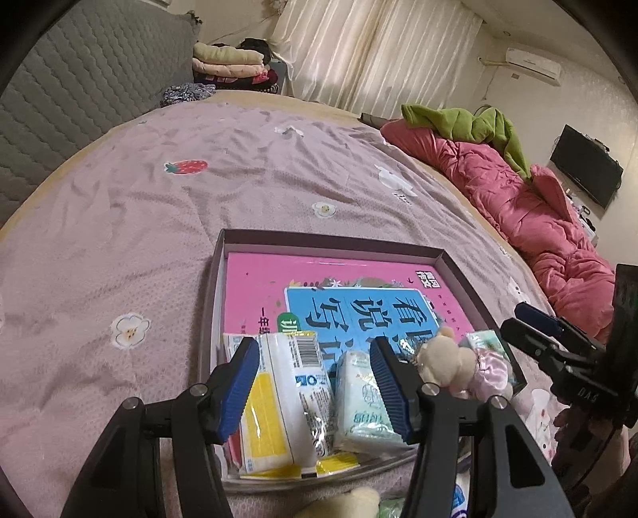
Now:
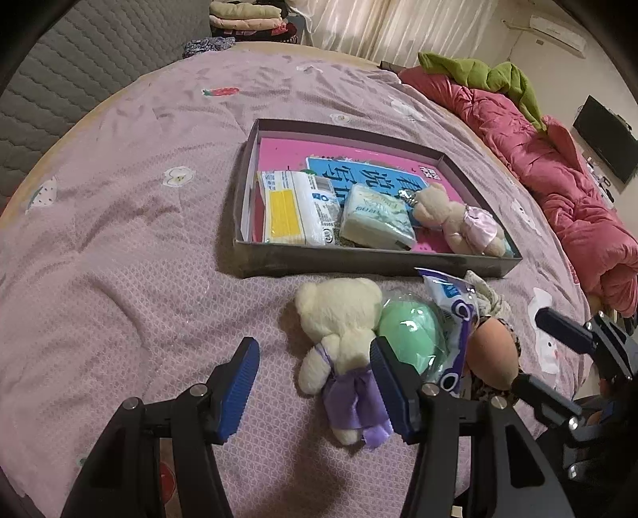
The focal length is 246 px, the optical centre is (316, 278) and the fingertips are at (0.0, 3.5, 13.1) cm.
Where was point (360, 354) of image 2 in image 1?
out of view
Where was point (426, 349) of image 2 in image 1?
out of view
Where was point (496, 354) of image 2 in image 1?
out of view
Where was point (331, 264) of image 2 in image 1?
[327, 482]
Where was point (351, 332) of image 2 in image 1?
out of view
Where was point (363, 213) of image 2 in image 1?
[364, 429]
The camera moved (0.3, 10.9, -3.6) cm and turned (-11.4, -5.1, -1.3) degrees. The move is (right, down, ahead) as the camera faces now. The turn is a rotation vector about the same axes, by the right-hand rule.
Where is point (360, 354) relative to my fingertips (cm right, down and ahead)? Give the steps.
In image 1: out of view, so can't triangulate
Depth: about 13.1 cm
Right of the camera: about 2.4 cm
Down from the camera: about 4.2 cm
From the fingertips = (right, down, depth) - fingertips = (2.4, 4.2, 13.1) - (0.0, 3.5, 13.1) = (2.4, 0.7, 0.0) cm
Between the fingers? maybe
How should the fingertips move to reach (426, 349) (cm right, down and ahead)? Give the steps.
In image 1: out of view, so can't triangulate
Depth: about 12.6 cm
Right of the camera: about 6.3 cm
Down from the camera: about 4.0 cm
From the fingertips = (right, down, depth) - fingertips = (6.3, 4.0, 12.6) - (0.0, 3.5, 13.1) = (6.3, 0.5, -0.5) cm
Between the fingers? no
